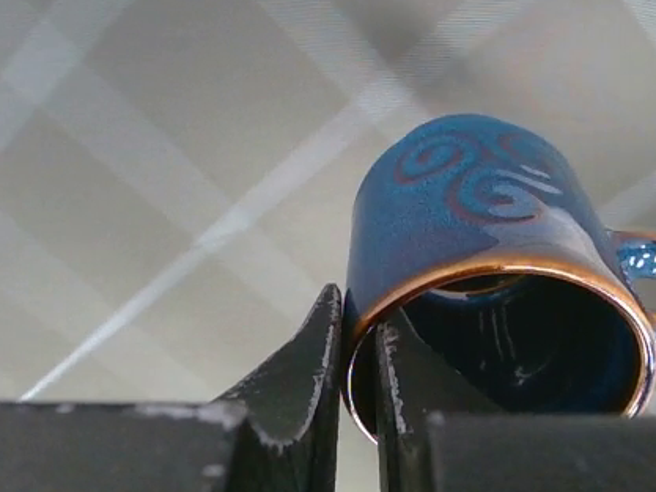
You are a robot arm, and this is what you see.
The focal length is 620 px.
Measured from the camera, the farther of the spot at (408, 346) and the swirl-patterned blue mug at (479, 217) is the swirl-patterned blue mug at (479, 217).
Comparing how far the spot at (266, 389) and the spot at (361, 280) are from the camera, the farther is the spot at (361, 280).
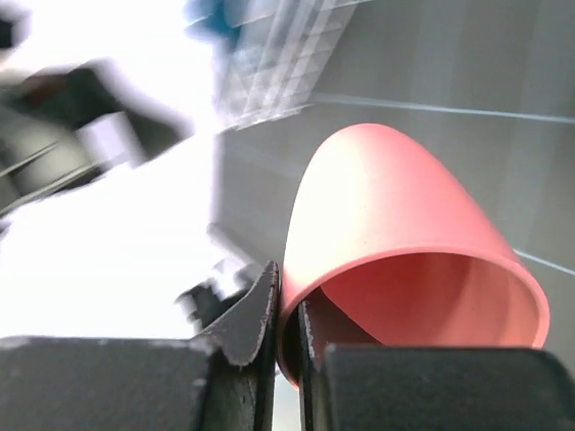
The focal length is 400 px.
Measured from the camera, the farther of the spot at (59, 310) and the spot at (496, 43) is the spot at (59, 310).
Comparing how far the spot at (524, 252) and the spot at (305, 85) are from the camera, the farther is the spot at (305, 85).
